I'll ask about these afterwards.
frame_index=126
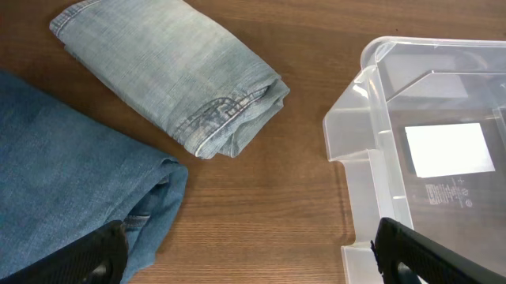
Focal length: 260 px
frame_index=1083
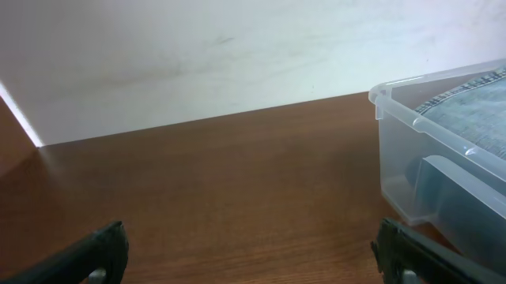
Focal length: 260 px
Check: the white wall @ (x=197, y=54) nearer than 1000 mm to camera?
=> Yes.
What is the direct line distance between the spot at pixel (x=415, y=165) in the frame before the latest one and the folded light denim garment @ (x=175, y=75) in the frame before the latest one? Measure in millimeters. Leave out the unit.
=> 328
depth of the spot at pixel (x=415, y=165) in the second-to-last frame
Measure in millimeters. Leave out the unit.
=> 343
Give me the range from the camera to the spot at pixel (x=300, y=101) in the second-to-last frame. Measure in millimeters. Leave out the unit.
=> 350
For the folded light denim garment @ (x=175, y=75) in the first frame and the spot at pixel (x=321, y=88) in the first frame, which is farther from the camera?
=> spot at pixel (x=321, y=88) in the first frame
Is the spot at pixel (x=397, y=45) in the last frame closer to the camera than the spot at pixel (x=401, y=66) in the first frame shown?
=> No.
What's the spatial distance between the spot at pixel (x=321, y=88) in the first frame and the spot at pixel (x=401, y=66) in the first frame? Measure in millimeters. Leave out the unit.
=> 116
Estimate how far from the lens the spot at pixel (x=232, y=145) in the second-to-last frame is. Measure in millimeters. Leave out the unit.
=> 303
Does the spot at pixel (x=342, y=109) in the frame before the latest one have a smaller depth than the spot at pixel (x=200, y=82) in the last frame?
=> Yes.
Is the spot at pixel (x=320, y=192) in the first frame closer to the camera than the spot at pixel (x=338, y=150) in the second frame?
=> Yes.
